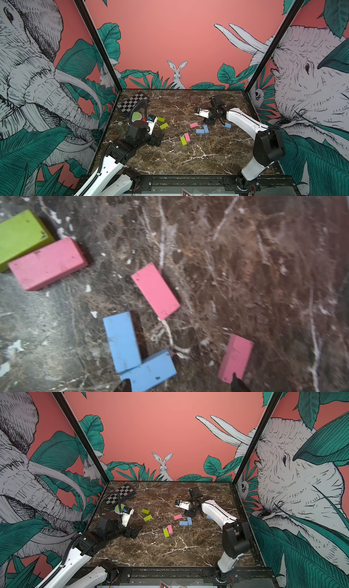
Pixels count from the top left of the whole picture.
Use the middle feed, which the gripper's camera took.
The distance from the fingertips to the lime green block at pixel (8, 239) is 20.0 cm.
